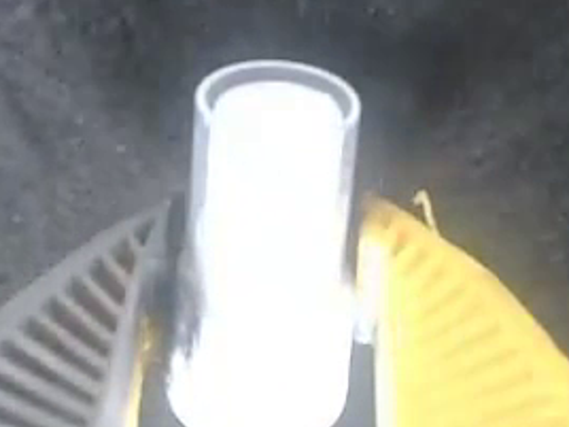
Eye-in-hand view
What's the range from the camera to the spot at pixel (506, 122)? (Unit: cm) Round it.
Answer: 13 cm
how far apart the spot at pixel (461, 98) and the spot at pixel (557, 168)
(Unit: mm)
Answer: 19 mm
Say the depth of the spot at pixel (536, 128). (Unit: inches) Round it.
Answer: 5 in
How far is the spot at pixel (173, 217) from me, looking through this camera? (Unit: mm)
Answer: 135 mm
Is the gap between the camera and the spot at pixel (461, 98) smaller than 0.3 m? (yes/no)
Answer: yes
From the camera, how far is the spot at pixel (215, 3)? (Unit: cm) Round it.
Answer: 12 cm
